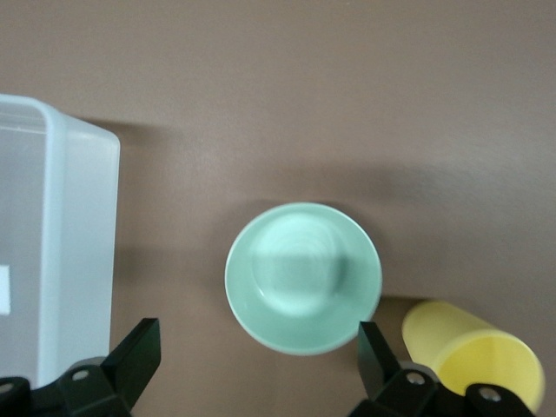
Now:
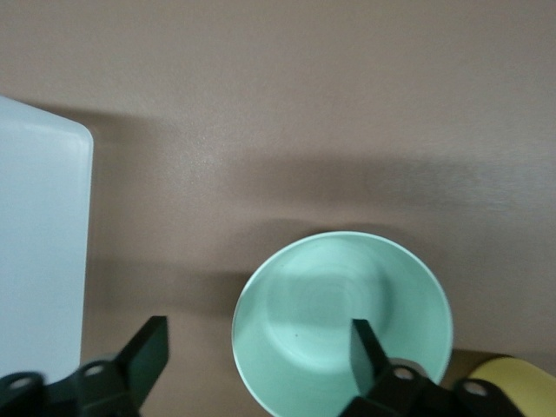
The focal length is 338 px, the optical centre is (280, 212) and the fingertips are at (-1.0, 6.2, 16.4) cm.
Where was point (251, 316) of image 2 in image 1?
[240, 272]
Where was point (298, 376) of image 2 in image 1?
[277, 318]
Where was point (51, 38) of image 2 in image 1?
[88, 69]
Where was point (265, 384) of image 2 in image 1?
[253, 320]
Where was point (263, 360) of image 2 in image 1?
[250, 304]
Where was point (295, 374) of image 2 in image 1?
[275, 316]
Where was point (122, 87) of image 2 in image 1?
[141, 103]
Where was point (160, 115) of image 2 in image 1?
[169, 124]
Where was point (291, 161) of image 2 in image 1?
[267, 157]
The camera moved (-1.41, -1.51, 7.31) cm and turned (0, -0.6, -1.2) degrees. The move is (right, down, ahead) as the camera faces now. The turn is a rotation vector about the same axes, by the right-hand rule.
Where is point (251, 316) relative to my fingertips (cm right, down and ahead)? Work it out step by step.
Same point in image 1: (240, 272)
Lens distortion: small
With the camera's turn undone = (240, 272) rotated by (0, 0.6, 1.2) degrees = (242, 271)
Shift in y = 271 - 316 = -45 px
Pixels from centre = 271 - 212 = 59 px
Depth = (focal length × move down - pixels from centre × move ahead) / shift = (338 × (-1.51) - 59 × 7.31) / (-45) = (-510.38 - 431.29) / (-45) = -941.67 / (-45) = 20.9 cm
Right of the camera = (x - centre x) × depth / focal length = (251 - 280) × 20.9 / 338 = -1.8 cm
Down from the camera = (y - centre y) × depth / focal length = (316 - 212) × 20.9 / 338 = 6.4 cm
From the fingertips = (right, down, depth) - fingertips = (-1.8, 6.4, 20.9) - (-1.0, 6.2, 16.4) = (-0.8, 0.2, 4.5) cm
Between the fingers? no
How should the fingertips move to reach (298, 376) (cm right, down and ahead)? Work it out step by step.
Same point in image 1: (277, 318)
Lens distortion: small
With the camera's turn undone = (277, 318) rotated by (0, 0.6, 1.2) degrees = (278, 318)
Shift in y = 318 - 376 = -58 px
Pixels from centre = 318 - 212 = 106 px
Depth = (focal length × move down - pixels from centre × move ahead) / shift = (338 × (-1.51) - 106 × 7.31) / (-58) = (-510.38 - 774.86) / (-58) = -1285.24 / (-58) = 22.2 cm
Right of the camera = (x - centre x) × depth / focal length = (298 - 280) × 22.2 / 338 = 1.2 cm
Down from the camera = (y - centre y) × depth / focal length = (376 - 212) × 22.2 / 338 = 10.8 cm
From the fingertips = (right, down, depth) - fingertips = (1.2, 10.8, 22.2) - (-1.0, 6.2, 16.4) = (2.2, 4.6, 5.8) cm
Between the fingers? no
